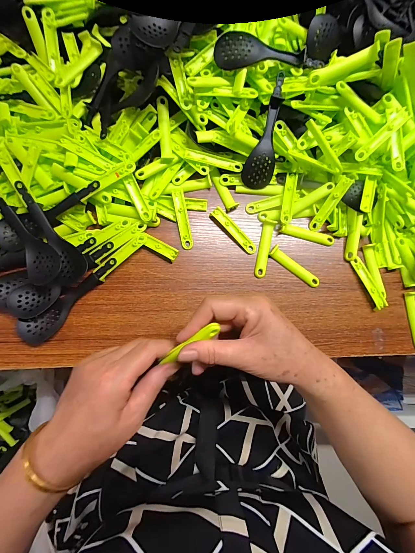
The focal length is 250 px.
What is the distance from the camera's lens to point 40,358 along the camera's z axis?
0.295 m

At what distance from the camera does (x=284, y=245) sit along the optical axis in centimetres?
34.1

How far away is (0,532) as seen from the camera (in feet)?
0.648

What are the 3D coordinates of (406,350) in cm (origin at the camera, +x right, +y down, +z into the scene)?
(26.0, 9.7, 33.2)

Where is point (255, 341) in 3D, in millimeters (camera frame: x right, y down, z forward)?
(44, 60, 233)

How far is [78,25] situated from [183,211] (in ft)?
0.918

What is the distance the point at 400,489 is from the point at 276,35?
50.2 cm

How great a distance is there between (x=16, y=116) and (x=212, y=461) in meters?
0.488

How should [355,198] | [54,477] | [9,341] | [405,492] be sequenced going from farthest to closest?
[355,198] > [9,341] > [405,492] > [54,477]

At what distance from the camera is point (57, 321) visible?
300 mm

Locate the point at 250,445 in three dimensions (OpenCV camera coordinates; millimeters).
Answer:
(55, 216, 324)

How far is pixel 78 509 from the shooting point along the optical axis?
314 mm

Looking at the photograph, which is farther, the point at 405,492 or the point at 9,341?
the point at 9,341

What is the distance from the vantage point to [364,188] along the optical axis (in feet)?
1.057

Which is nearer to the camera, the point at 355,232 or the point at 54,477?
the point at 54,477

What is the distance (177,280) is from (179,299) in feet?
0.078

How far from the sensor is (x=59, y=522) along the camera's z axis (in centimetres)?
31.4

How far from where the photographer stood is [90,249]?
0.305 meters

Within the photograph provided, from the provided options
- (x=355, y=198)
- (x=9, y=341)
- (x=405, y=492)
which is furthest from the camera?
(x=355, y=198)

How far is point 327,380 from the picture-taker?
0.789 feet

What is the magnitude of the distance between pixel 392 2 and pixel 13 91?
1.569 ft

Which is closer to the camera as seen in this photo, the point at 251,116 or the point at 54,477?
the point at 54,477

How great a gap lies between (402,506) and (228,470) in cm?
17.3
